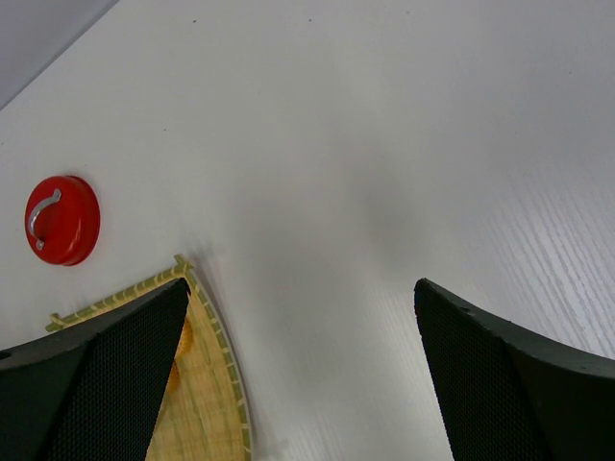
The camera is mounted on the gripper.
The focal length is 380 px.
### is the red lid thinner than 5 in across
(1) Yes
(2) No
(1) Yes

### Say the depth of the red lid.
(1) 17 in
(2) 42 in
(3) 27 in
(1) 17 in

